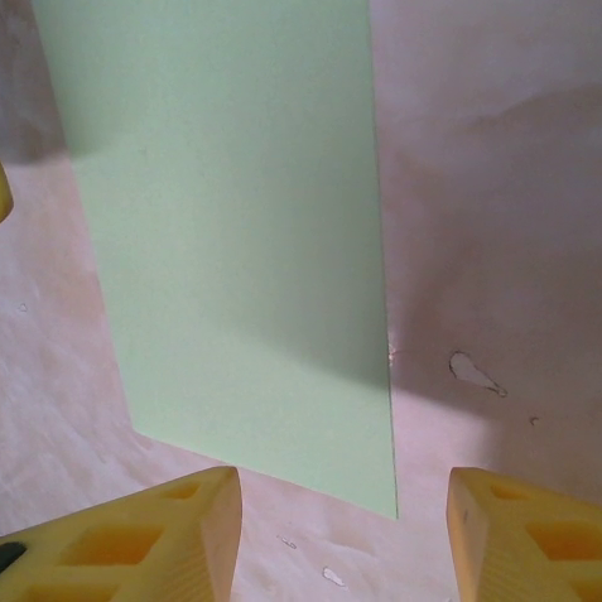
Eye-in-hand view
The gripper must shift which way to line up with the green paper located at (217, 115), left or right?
Left
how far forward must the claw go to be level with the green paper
48 millimetres
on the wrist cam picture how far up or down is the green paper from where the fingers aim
62 millimetres up
